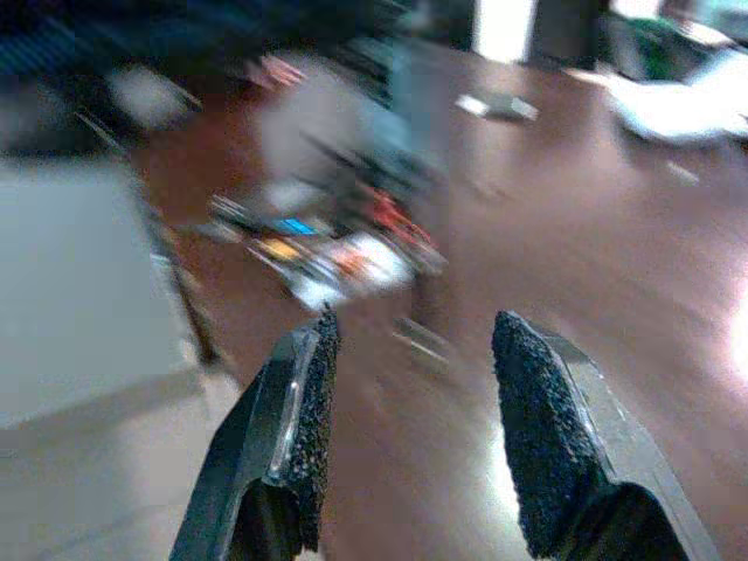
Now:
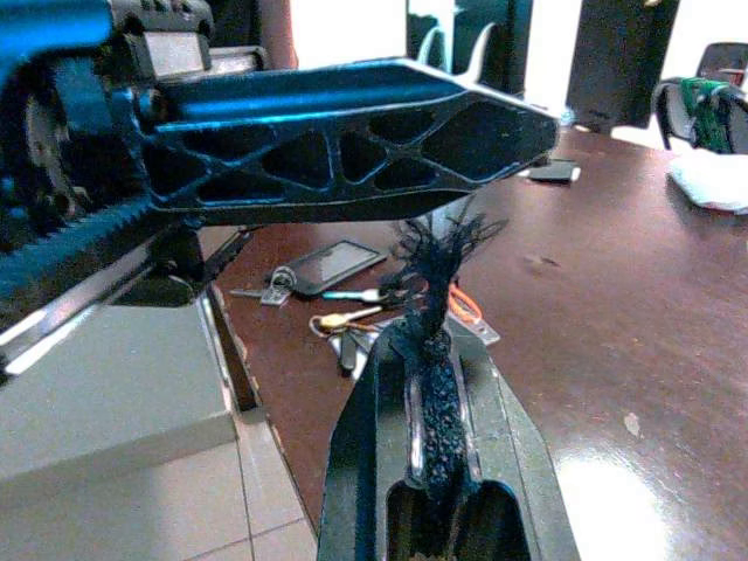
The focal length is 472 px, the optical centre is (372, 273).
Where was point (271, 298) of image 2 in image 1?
[220, 232]
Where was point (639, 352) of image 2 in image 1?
[575, 266]
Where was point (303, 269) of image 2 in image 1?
[252, 204]
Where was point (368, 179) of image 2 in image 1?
moved
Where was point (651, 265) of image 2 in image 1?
[591, 190]
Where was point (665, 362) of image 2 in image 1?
[598, 274]
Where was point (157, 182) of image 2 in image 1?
moved
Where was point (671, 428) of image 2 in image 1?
[598, 328]
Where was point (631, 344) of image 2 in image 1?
[568, 260]
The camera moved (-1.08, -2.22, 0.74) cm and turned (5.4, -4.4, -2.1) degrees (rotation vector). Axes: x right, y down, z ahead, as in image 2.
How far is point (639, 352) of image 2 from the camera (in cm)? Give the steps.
In image 1: (575, 266)
Lens distortion: small
With the camera's turn undone = (575, 266) rotated by (-5.4, 4.4, 2.1) degrees = (620, 320)
Parallax in y = 320 - 352 = -32 px
Pixels from centre = 320 - 273 = 47 px
Depth = (focal length * move down - pixels from centre * move ahead) / parallax = (472 * (-2.22) - 47 * 0.74) / (-32) = (-1047.84 - 34.78) / (-32) = -1082.62 / (-32) = 33.8 cm
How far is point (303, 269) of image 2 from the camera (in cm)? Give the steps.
In image 1: (252, 204)
Lens distortion: small
With the camera's turn undone = (252, 204) rotated by (-5.4, 4.4, 2.1) degrees = (293, 246)
Parallax in y = 246 - 269 = -23 px
Pixels from centre = 246 - 273 = -27 px
Depth = (focal length * move down - pixels from centre * move ahead) / parallax = (472 * (-2.22) - (-27) * 0.74) / (-23) = (-1047.84 - (-19.98)) / (-23) = -1027.86 / (-23) = 44.7 cm
